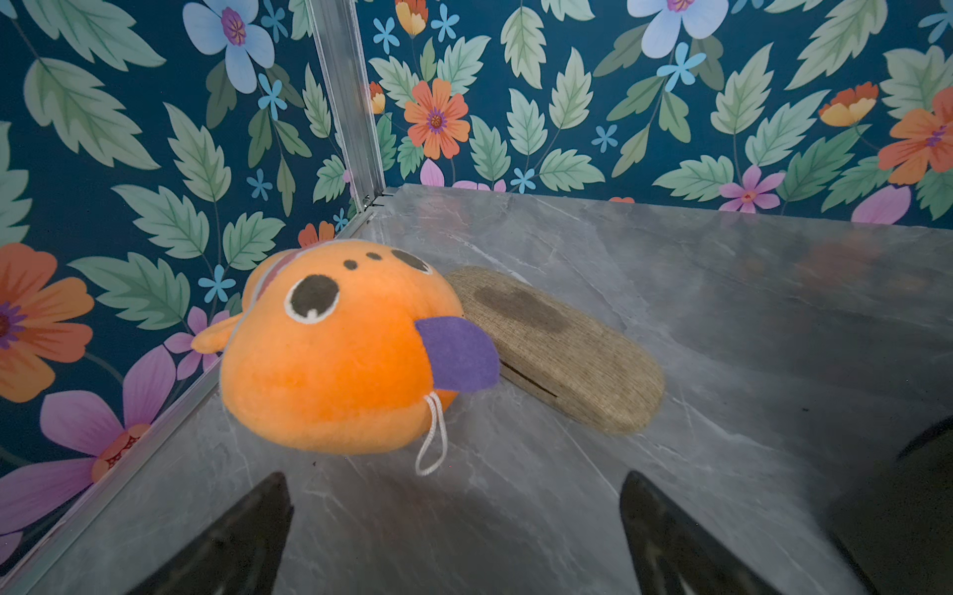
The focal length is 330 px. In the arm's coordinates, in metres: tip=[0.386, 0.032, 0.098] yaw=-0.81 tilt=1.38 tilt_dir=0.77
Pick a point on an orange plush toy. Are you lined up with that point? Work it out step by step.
Orange plush toy: at (330, 356)
Going straight down, the gripper lands at: (468, 585)
Gap right in the image ≈ -0.051 m
Gap up in the image ≈ 0.047 m
Image right, in the arm's axes = (cos(yaw), sin(yaw)) = (cos(-0.81), sin(-0.81)) = (0.689, -0.724)
Image up, in the arm's axes = (-sin(yaw), cos(yaw)) = (0.724, 0.689)
Move = gap right × image right + gap up × image up = -0.051 × (0.689, -0.724) + 0.047 × (0.724, 0.689) = (-0.001, 0.069) m
New position = tip + move = (0.386, 0.032) + (-0.001, 0.069) = (0.385, 0.101) m
Length of the move = √((-0.001)² + 0.069²) = 0.069 m
Lined up (within 0.02 m)? 0.069 ≥ 0.02, so no
